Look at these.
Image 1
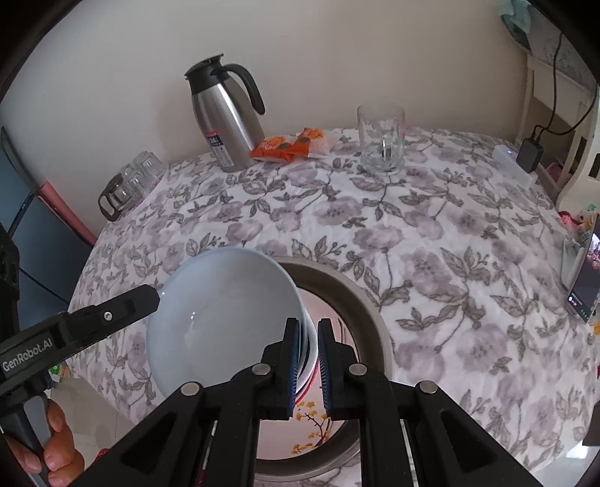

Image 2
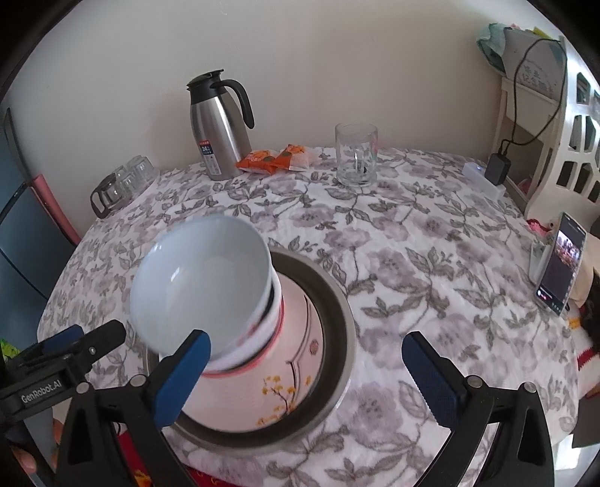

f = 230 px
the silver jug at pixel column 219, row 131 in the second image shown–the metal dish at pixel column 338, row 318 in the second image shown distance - 47 cm.
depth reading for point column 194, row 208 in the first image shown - 45 cm.
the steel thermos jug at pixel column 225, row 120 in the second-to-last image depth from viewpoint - 38 cm.
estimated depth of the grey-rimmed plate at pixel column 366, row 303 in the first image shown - 21 cm.
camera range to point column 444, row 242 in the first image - 28 cm.
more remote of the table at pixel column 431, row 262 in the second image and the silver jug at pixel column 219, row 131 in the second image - The silver jug.
